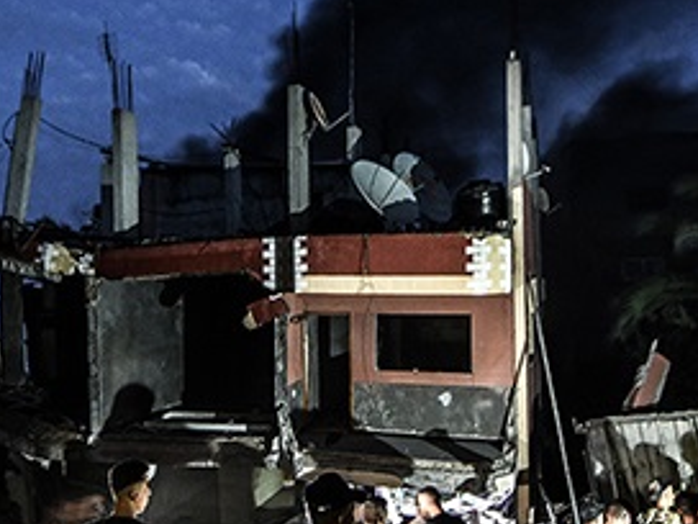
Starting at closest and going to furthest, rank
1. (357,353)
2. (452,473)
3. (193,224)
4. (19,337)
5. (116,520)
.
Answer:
1. (116,520)
2. (452,473)
3. (357,353)
4. (19,337)
5. (193,224)

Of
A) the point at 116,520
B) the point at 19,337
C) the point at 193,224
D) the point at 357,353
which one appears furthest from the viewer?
the point at 193,224

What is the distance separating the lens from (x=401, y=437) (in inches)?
496

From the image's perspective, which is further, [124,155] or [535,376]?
[124,155]

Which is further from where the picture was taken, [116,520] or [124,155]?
[124,155]

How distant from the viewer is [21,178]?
1560 cm

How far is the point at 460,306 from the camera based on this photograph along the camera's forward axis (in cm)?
1271

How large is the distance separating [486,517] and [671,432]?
353cm

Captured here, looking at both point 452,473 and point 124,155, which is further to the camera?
point 124,155

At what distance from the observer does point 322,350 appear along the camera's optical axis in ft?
48.6

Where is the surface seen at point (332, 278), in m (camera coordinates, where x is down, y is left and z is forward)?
(0.34, 0.34, 13.20)

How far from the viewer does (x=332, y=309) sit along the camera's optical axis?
1328 cm

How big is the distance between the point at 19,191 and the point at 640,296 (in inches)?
580

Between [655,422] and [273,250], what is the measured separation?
24.6ft

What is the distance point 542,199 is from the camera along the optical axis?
1452 centimetres

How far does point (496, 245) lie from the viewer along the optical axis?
41.0 ft

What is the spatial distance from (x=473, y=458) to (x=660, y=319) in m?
11.5

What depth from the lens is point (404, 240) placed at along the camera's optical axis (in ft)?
42.5

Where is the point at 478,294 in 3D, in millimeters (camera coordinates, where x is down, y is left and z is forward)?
(591, -2250, 12584)

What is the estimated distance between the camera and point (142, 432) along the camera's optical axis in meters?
12.9

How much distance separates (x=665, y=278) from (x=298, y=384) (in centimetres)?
986

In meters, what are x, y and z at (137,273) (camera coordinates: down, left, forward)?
(0.26, 4.34, 14.11)

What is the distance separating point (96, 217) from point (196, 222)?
386 centimetres
